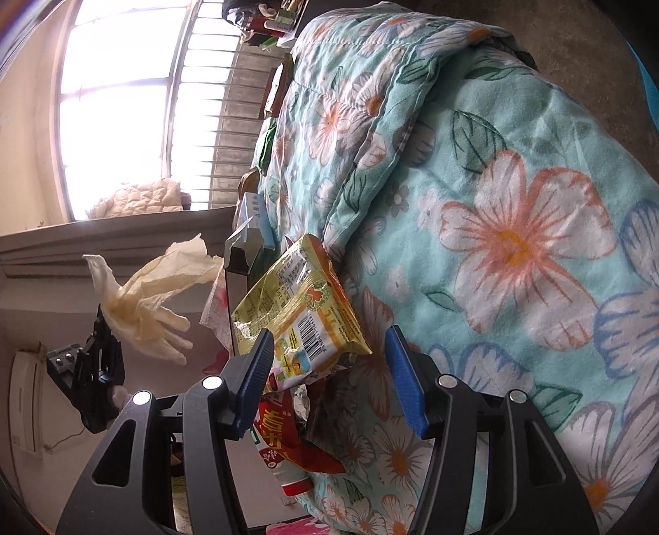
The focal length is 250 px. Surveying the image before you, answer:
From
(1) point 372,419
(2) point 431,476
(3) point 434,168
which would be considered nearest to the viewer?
(2) point 431,476

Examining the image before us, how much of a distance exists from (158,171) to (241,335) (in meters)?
2.480

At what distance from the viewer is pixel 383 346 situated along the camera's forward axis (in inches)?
5.45

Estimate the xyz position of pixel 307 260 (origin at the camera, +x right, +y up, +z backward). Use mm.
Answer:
(-11, 7, -154)

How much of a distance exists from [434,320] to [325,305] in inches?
2.18

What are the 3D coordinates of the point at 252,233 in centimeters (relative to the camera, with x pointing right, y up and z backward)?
(-6.7, 3.4, -22.1)

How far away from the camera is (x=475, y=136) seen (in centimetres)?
7.6

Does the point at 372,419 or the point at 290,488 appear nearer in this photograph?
the point at 372,419

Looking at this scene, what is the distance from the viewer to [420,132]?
101 mm

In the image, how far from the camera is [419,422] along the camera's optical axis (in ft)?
0.221

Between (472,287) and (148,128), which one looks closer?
(472,287)

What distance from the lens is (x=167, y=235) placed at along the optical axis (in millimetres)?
1321

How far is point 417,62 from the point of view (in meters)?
0.084

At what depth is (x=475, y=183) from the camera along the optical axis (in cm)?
8.1

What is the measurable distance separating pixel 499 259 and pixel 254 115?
2.364m

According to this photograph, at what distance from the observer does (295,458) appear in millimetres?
150

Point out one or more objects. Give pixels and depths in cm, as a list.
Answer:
- yellow snack packet [300, 308]: 14.1 cm
- red packet [284, 432]: 15.1 cm

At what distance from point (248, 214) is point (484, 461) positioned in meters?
0.345
